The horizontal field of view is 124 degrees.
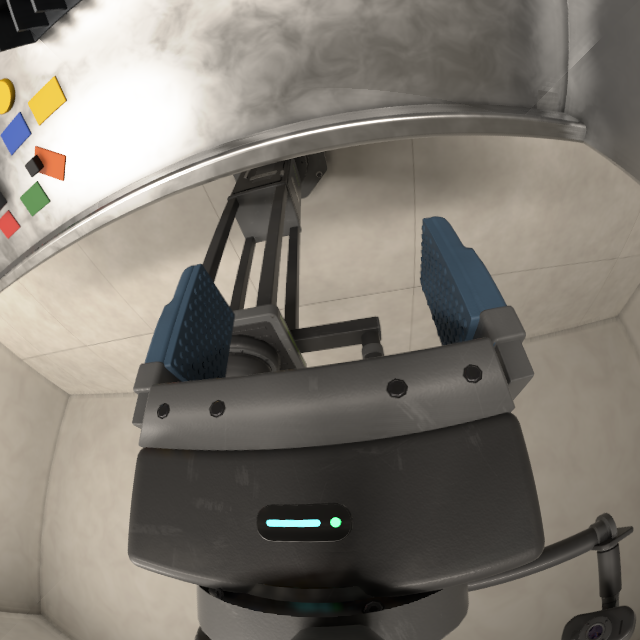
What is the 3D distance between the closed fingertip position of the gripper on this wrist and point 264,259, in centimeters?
40.8

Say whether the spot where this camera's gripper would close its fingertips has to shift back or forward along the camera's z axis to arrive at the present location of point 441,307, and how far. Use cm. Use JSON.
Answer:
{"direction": "back", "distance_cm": 2.3}

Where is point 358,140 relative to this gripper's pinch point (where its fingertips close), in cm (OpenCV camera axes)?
(5.4, -22.1, 21.8)

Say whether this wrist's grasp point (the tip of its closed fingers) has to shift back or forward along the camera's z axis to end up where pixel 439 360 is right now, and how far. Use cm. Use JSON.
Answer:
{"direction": "back", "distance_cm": 6.6}

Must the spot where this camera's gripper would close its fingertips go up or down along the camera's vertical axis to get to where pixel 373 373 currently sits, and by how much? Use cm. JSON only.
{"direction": "down", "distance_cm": 3.4}

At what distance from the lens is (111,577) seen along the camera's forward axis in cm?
149.4

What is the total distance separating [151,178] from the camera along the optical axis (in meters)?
0.384

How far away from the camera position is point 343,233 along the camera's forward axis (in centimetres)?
137.4

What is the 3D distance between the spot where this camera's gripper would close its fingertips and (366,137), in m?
0.317

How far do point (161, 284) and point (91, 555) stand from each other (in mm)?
2886

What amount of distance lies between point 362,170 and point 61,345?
9.571ft

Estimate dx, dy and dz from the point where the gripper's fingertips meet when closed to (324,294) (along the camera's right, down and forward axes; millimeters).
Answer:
(28, -126, 1575)

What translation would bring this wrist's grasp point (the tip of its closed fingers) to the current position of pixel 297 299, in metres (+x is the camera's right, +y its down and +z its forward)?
(-0.047, -0.023, 0.512)

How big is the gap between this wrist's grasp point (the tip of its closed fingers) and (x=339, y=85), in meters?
0.381

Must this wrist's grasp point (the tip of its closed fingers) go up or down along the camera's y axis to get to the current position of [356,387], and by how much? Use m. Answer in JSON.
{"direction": "down", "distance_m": 0.037}

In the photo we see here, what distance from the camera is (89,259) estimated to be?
1.355m

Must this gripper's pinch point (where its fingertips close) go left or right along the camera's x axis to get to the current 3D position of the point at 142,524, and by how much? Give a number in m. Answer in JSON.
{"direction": "left", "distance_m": 0.041}

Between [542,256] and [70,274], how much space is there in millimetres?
3020

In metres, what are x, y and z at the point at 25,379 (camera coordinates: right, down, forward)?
(-3.608, 0.729, 2.283)

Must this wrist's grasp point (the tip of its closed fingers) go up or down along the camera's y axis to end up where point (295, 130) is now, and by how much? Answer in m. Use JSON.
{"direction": "up", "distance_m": 0.234}
